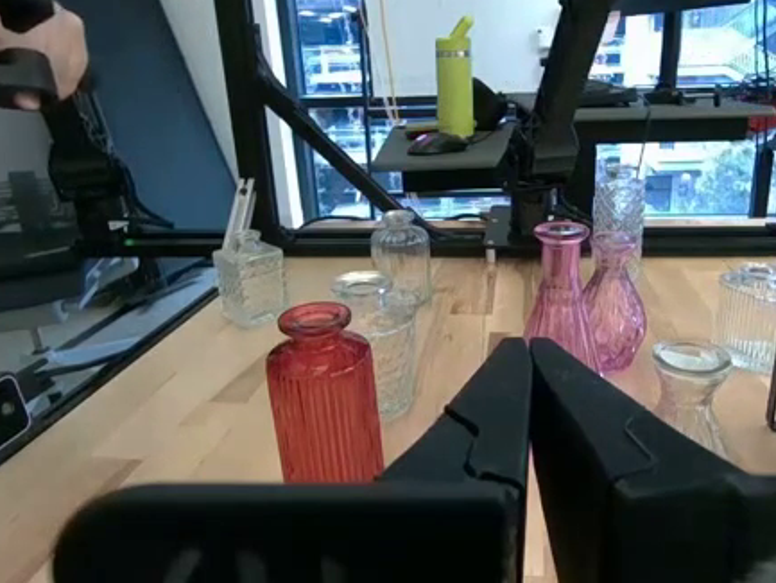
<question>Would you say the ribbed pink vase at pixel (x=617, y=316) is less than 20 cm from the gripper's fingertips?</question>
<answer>No</answer>
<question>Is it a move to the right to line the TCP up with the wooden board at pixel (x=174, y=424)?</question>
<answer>No</answer>
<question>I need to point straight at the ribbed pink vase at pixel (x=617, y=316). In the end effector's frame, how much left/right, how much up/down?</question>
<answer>Go 10.1 cm right and 15.0 cm down.</answer>
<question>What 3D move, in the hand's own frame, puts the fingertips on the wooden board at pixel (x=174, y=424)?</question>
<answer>Move 23.5 cm left, 20.7 cm down and 26.2 cm forward.</answer>
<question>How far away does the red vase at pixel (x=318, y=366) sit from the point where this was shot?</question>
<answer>Close to 27.4 cm.</answer>
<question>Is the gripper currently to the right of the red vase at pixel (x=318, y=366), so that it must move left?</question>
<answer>Yes</answer>
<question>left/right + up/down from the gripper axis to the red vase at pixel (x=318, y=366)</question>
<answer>The alignment correction needed for the red vase at pixel (x=318, y=366) in the end effector's frame is 8.6 cm left and 8.7 cm down.</answer>
